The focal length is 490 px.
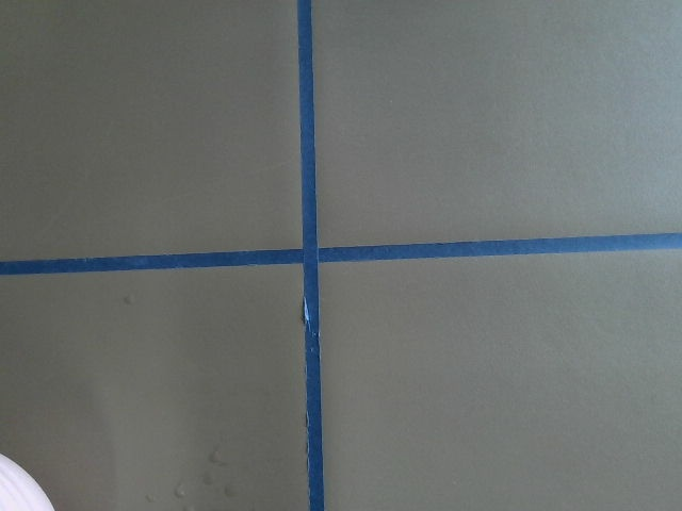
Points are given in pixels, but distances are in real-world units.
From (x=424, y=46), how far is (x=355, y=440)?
10.83 inches

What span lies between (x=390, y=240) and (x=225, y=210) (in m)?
0.12

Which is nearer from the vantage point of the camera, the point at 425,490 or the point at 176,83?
the point at 425,490

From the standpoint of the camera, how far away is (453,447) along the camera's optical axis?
323 millimetres

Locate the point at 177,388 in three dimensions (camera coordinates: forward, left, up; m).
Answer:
(0.339, 0.113, -0.092)

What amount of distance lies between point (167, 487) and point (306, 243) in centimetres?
19.0

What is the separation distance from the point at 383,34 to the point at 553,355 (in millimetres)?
249

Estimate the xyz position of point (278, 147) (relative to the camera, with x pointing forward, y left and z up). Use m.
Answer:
(0.347, 0.045, 0.075)

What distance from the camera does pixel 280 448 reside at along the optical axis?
331 millimetres

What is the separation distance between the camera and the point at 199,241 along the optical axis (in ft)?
1.13

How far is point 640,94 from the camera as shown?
1.091ft

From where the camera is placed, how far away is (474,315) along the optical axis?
32.9cm

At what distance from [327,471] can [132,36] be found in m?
0.34

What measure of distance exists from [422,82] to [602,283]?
0.598 feet

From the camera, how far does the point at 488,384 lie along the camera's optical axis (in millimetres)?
325

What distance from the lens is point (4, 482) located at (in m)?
0.27

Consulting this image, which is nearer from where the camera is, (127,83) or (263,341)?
(263,341)

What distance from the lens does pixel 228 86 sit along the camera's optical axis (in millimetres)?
353

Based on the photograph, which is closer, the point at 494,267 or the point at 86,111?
the point at 494,267

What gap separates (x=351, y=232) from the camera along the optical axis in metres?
0.34

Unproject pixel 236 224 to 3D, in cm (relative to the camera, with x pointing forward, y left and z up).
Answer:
(34.5, 7.4, 2.1)
